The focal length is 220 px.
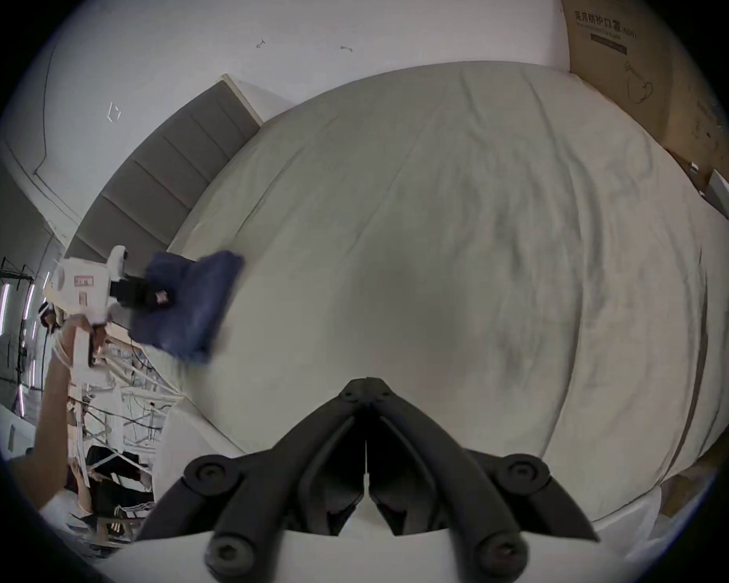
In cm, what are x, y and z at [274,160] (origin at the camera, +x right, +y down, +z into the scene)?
(-22.3, -32.3, 46.4)

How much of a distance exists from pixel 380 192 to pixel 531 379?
0.252 m

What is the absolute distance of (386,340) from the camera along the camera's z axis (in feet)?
0.595

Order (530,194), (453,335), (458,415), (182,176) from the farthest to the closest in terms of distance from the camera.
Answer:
(182,176) > (530,194) > (453,335) > (458,415)

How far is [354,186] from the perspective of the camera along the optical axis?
0.940ft

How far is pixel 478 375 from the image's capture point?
143mm

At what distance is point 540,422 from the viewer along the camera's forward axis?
10.9cm

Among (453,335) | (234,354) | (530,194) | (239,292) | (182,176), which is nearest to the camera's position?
(453,335)

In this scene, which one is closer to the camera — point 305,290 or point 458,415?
point 458,415

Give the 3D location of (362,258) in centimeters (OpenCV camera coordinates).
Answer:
(-0.2, -3.4, 22.7)

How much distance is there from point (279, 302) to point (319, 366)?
0.310ft

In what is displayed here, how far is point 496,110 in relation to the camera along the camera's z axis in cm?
26.9

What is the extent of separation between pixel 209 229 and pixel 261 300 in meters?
0.341

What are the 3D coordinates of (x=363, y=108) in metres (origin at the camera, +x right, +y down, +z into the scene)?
(-0.001, -0.453, 0.436)

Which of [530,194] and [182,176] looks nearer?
[530,194]

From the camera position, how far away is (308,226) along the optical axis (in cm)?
28.3

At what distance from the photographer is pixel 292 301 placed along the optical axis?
23.7cm

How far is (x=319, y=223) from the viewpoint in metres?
0.277

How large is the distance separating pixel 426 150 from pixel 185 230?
72.4cm

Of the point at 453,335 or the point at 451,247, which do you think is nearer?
the point at 453,335

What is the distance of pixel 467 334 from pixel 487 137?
28.9 centimetres

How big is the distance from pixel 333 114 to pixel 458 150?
1.433ft

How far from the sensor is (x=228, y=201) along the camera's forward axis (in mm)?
464
